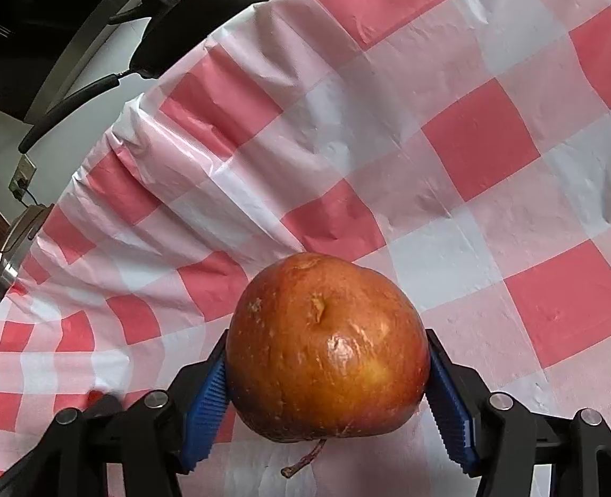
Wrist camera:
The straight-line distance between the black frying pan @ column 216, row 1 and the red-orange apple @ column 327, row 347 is 42.8 centimeters.
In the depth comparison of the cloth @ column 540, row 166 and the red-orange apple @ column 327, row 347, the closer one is the red-orange apple.
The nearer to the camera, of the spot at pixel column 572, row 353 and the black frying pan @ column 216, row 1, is the spot at pixel column 572, row 353.
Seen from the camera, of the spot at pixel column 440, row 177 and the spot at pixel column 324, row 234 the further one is the spot at pixel column 324, row 234.
